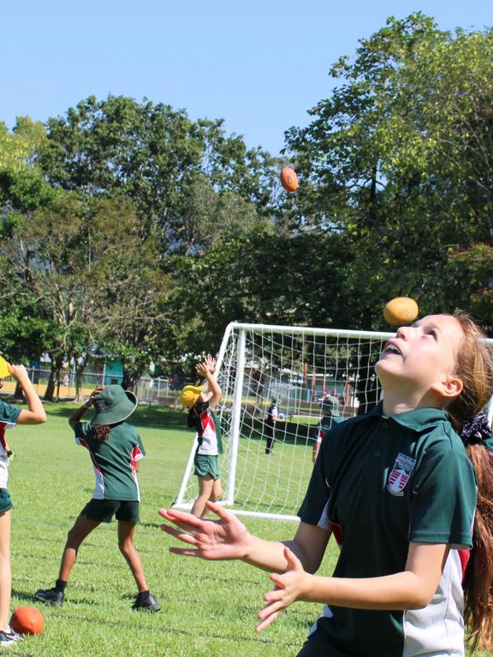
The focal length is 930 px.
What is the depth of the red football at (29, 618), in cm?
596.1
